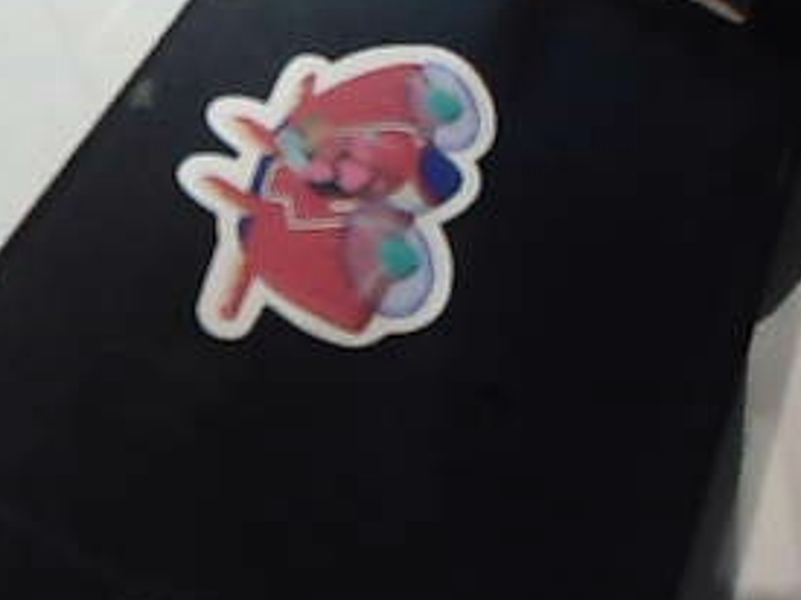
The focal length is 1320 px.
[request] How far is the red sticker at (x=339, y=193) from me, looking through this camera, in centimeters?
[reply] It's about 15.2 centimeters away.
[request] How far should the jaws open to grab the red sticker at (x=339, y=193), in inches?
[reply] Roughly 1.4 inches.
